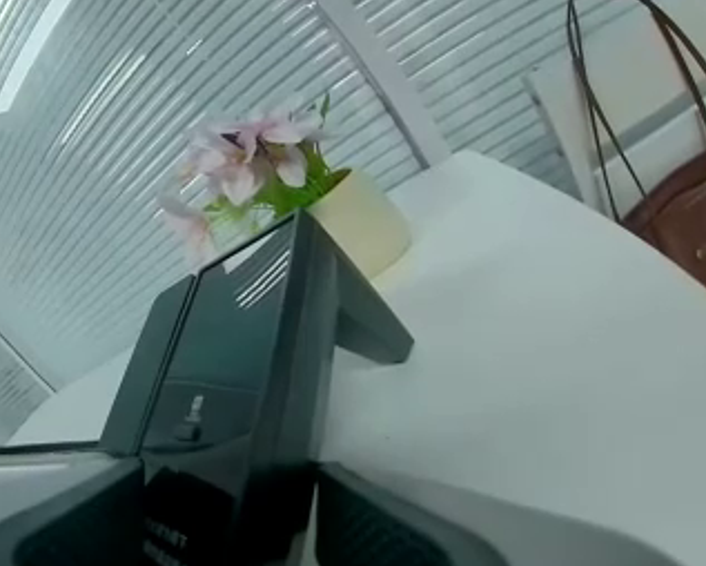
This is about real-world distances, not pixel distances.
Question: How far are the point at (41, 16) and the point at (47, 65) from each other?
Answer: I get 0.086 m.

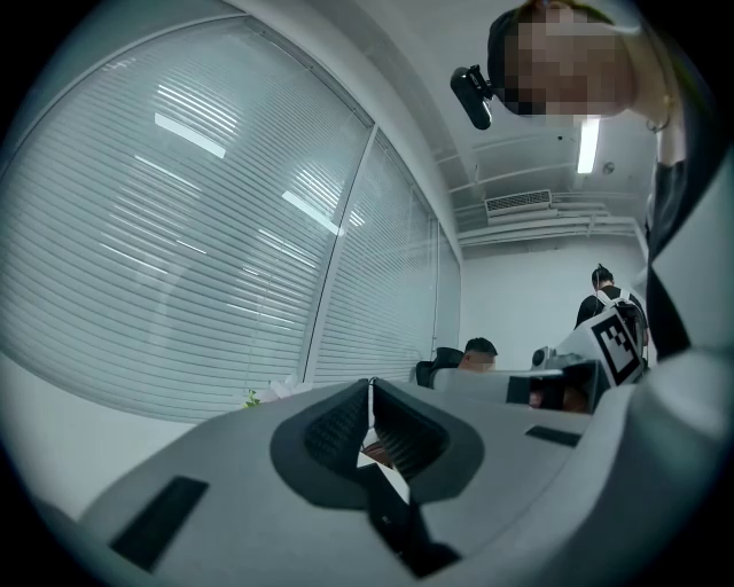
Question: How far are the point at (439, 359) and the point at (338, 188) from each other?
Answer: I get 1.089 m.

